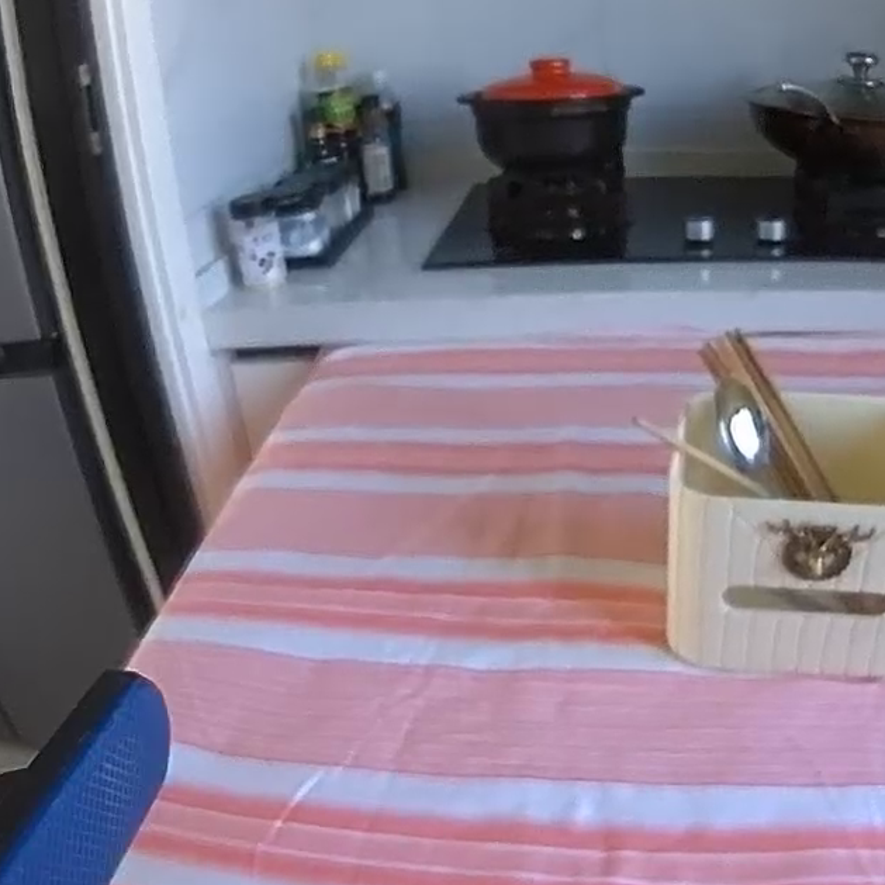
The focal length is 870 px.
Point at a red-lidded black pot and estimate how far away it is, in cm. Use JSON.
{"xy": [552, 114], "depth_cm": 105.0}
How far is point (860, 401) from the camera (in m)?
0.528
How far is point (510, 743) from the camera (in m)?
0.462
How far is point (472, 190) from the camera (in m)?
1.338
